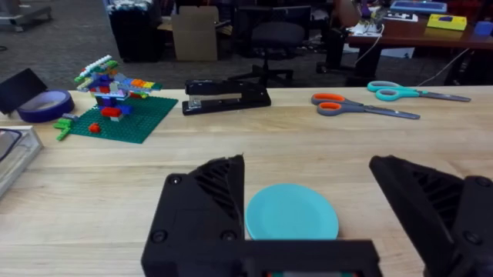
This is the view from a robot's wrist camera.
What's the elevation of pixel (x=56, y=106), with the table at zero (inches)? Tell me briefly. It's 0.8 inches up.
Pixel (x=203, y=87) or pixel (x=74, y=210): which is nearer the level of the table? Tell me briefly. It's pixel (x=74, y=210).
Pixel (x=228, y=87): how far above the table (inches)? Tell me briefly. Its height is 1.4 inches.
